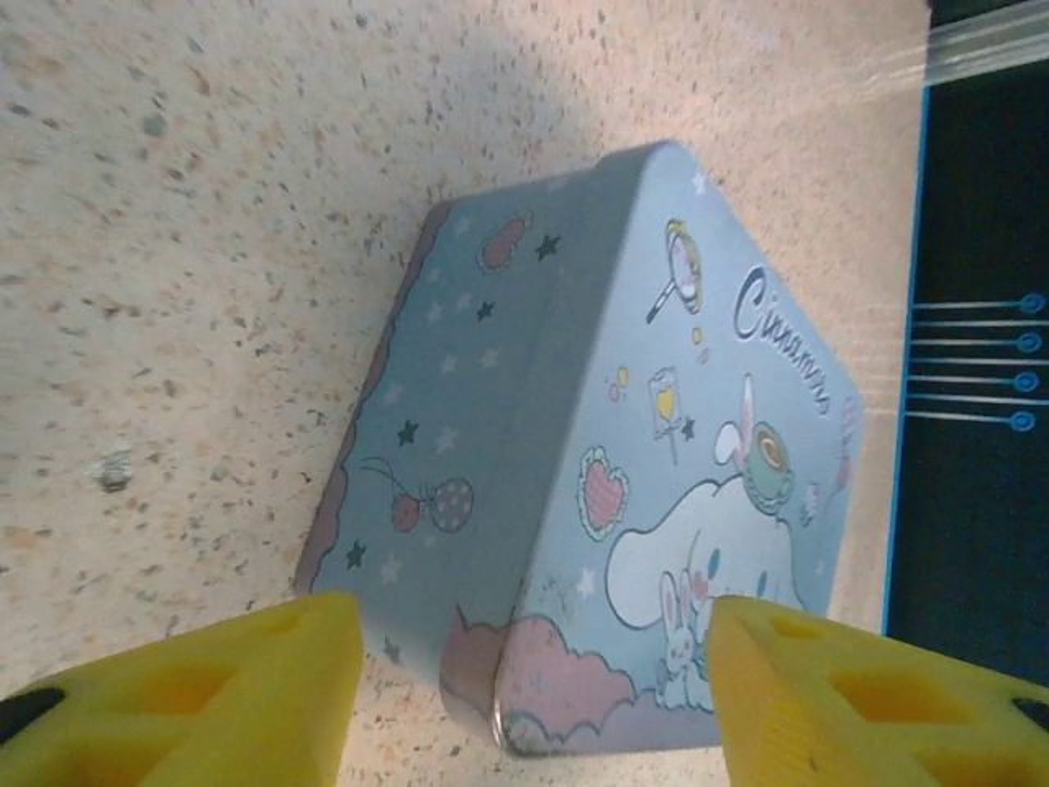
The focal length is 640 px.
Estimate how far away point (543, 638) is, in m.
0.116
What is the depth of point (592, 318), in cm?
12.3
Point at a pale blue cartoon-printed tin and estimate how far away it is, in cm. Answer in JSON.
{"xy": [602, 438], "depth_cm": 12.4}
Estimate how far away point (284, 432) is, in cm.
15.5
